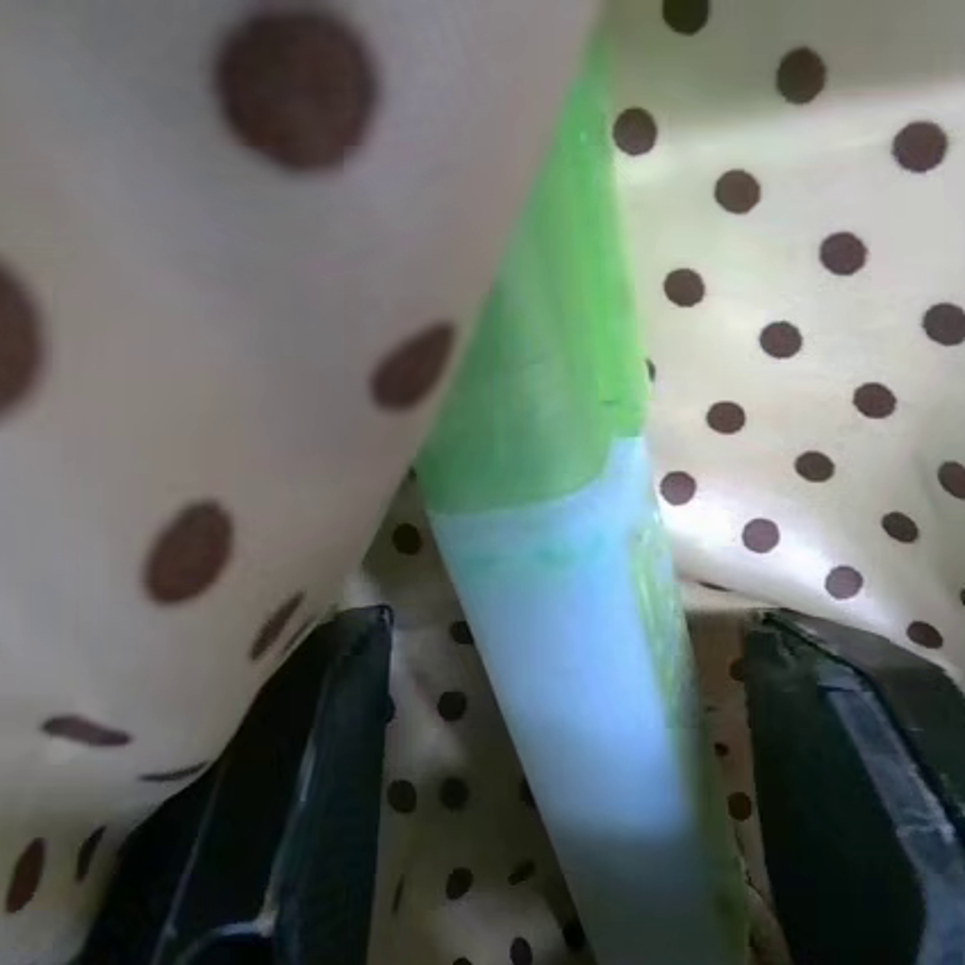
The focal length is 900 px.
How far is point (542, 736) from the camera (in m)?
0.089
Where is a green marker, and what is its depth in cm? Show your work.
Position in the image: (572, 592)
Endpoints: (455, 586), (670, 550)
Apparent size = √((670 − 455)² + (586 − 550)²) = 218 px
Real size ≈ 2.1 cm
Distance = focal length × real size / apparent size = 900 × 2.1 / 218 = 8.7 cm
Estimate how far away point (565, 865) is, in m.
0.099
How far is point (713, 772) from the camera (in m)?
0.096
